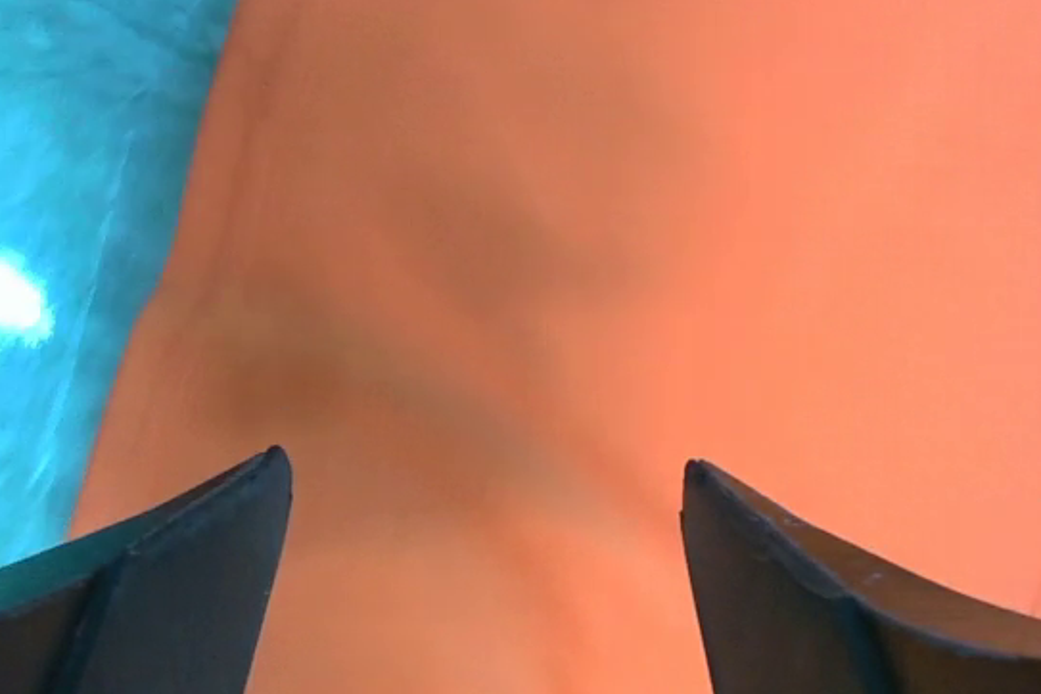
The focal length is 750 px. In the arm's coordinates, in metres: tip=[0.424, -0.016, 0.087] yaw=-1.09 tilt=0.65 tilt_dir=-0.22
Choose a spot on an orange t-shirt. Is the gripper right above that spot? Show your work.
Orange t-shirt: at (568, 208)
Where the gripper would land: (377, 352)
Error right in the image ≈ 0.059 m
Error up in the image ≈ 0.037 m
Image right, in the arm's axes = (cos(yaw), sin(yaw)) = (cos(-1.09), sin(-1.09)) = (0.462, -0.887)
Image up, in the arm's axes = (-sin(yaw), cos(yaw)) = (0.887, 0.462)
Move = error right × image right + error up × image up = 0.059 × (0.462, -0.887) + 0.037 × (0.887, 0.462) = (0.060, -0.035) m
New position = tip + move = (0.424, -0.016) + (0.060, -0.035) = (0.484, -0.051) m
Length of the move = √(0.060² + (-0.035)²) = 0.069 m
Lined up (within 0.02 m)? 0.069 ≥ 0.02, so no
